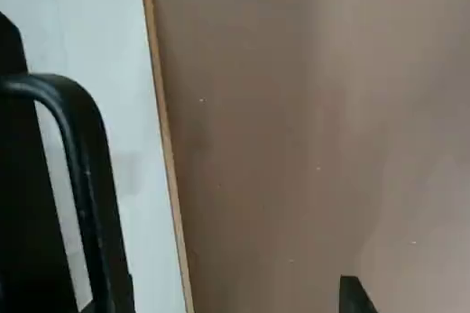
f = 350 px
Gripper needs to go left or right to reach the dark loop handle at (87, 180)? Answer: Left
